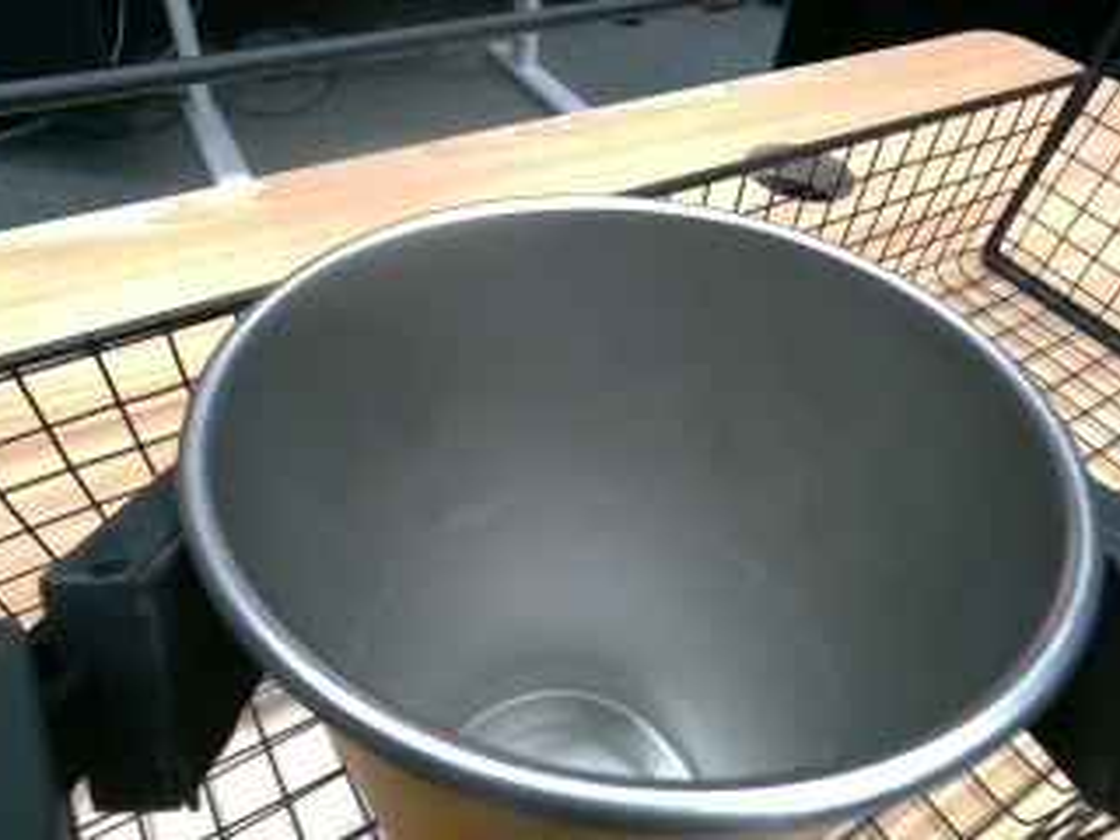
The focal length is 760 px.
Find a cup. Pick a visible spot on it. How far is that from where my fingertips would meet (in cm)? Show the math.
Where the fingertips would meet: at (597, 463), depth ≈ 11.2 cm
Cup: at (628, 526), depth ≈ 12.3 cm
Ahead = object depth - fingertip depth = 12.3 - 11.2 = 1.1 cm
Right of the fingertips ≈ 0.6 cm
Down from the fingertips ≈ 1.1 cm
Straight-line distance = sqrt(ahead^2 + right^2 + down^2) = sqrt(1.1^2 + 0.6^2 + 1.1^2) = 1.7 cm
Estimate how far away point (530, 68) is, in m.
1.694
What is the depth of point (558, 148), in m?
0.336
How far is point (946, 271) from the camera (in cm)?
29.6
